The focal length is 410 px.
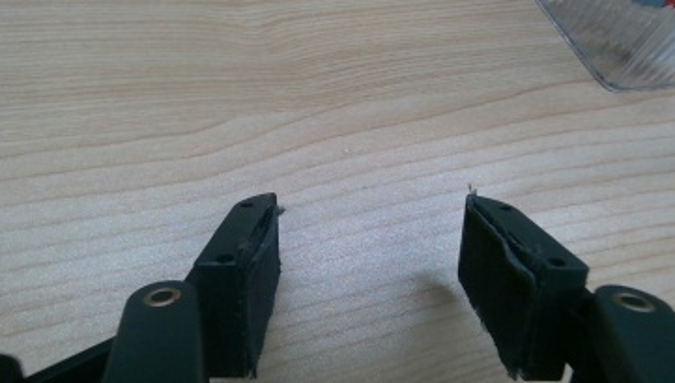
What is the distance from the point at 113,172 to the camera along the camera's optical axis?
0.120 meters

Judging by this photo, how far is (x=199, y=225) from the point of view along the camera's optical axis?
114 millimetres

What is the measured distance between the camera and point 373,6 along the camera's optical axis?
18.0 centimetres

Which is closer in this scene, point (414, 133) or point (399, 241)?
point (399, 241)

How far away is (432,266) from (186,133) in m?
0.087

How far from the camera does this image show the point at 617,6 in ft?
0.511

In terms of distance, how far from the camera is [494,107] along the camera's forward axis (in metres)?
0.153

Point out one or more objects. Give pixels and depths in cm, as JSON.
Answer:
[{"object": "container", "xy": [632, 30], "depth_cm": 15.2}]

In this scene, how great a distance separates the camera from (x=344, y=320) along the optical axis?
104 mm

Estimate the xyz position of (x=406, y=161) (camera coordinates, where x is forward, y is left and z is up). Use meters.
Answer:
(0.135, -0.023, 0.010)

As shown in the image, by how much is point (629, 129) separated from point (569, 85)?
0.092 ft

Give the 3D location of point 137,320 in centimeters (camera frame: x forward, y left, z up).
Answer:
(5.9, 3.0, -1.9)

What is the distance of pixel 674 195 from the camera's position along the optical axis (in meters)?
0.140

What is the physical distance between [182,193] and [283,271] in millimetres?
39

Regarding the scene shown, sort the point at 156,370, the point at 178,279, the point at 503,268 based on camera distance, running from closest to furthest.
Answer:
the point at 156,370, the point at 503,268, the point at 178,279

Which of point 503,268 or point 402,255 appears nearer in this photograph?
point 503,268

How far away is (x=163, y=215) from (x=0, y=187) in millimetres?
47

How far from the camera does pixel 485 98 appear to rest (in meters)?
0.156
